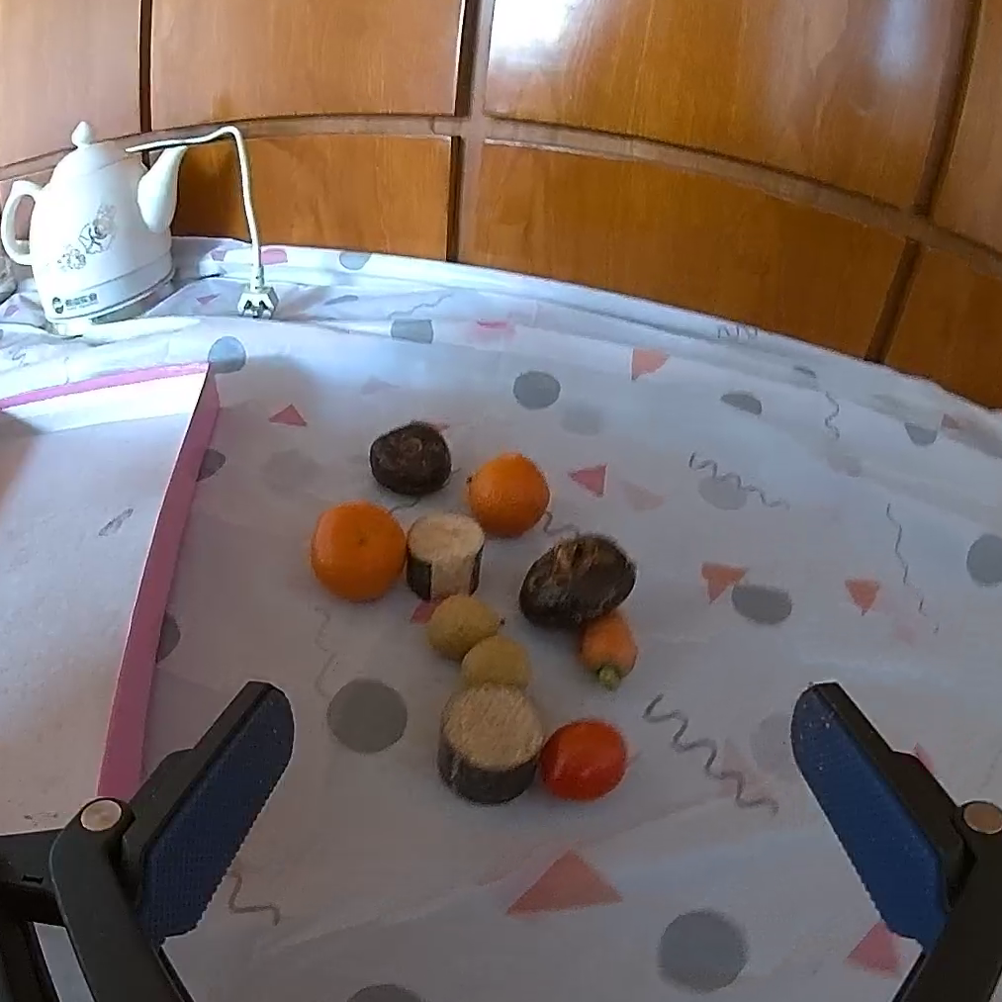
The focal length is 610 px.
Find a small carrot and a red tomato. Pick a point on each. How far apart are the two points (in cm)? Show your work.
Small carrot: pixel (605, 638), depth ≈ 23.3 cm
Red tomato: pixel (584, 755), depth ≈ 18.5 cm
Gap in the image plane ≈ 3.1 cm
Depth gap = 23.3 - 18.5 = 4.8 cm
Straight-line distance = √(gap in the image plane² + depth gap²) = √(3.1² + 4.8²) = 5.7 cm
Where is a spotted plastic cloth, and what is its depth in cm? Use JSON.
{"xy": [814, 513], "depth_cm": 33.9}
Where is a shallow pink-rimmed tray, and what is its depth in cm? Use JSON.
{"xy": [61, 460], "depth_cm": 28.3}
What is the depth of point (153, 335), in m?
0.372
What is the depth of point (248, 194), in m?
0.393
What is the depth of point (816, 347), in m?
0.472
